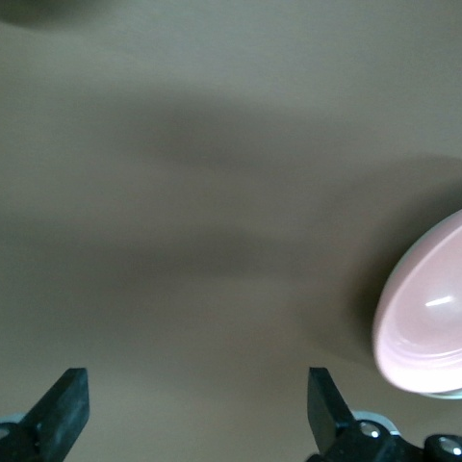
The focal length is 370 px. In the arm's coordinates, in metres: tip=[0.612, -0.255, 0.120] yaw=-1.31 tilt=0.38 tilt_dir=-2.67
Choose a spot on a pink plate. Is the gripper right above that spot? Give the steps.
Pink plate: pixel (451, 321)
Where the gripper would land: (193, 246)
Gap right in the picture ≈ 0.214 m
Gap up in the picture ≈ -0.080 m
Picture right, in the arm's axes = (cos(yaw), sin(yaw)) = (cos(-1.31), sin(-1.31)) = (0.258, -0.966)
Picture up, in the arm's axes = (-sin(yaw), cos(yaw)) = (0.966, 0.258)
Move = gap right × picture right + gap up × picture up = 0.214 × (0.258, -0.966) + (-0.080) × (0.966, 0.258) = (-0.022, -0.227) m
Goal = tip + move = (0.612, -0.255) + (-0.022, -0.227) = (0.590, -0.482) m
Length of the move = √((-0.022)² + (-0.227)²) = 0.228 m
Lined up (within 0.02 m)? 0.228 ≥ 0.02, so no
